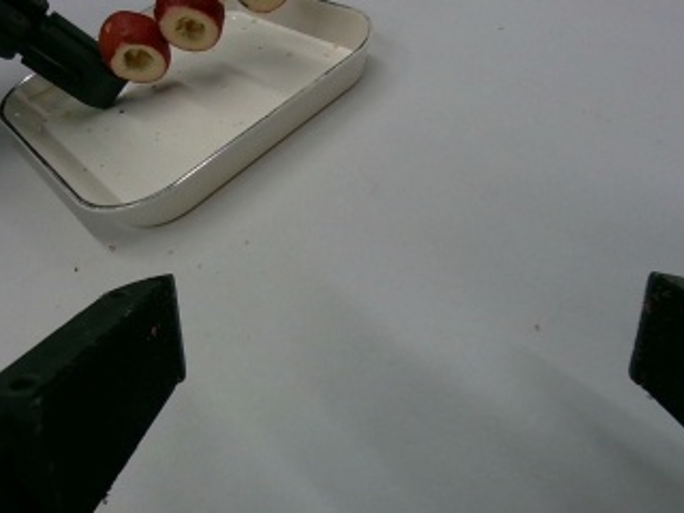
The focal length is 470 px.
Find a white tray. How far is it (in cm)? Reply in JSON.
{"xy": [135, 159], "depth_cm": 20.8}
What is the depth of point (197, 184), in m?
0.175
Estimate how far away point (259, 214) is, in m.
0.177
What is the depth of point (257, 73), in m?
0.233
